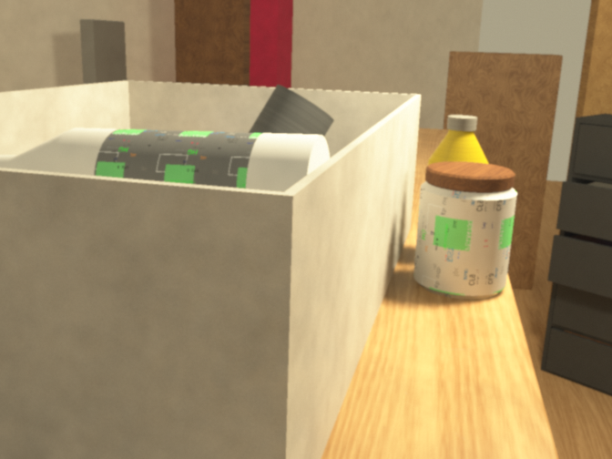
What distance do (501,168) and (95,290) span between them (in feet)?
1.493

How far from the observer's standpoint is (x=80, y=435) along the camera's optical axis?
319 millimetres

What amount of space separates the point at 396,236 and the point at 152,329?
43.3 centimetres

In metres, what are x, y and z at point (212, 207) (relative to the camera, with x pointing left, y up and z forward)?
(0.038, 0.009, 0.272)

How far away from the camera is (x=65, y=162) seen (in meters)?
0.463

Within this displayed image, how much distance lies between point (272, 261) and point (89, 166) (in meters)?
0.238

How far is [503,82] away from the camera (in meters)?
2.398

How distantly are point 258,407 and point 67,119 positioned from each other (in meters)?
0.592

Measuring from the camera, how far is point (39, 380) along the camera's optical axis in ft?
1.039

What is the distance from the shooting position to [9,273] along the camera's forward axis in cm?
30.5

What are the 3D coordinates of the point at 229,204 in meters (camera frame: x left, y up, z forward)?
(0.031, 0.010, 0.269)

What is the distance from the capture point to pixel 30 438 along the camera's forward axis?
0.328m

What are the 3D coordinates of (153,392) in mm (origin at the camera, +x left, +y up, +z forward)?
(69, -74, 302)

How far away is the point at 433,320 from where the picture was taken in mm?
579

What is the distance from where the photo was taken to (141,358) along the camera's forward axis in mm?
299

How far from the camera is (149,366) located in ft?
0.982

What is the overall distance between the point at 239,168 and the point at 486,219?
0.880 ft
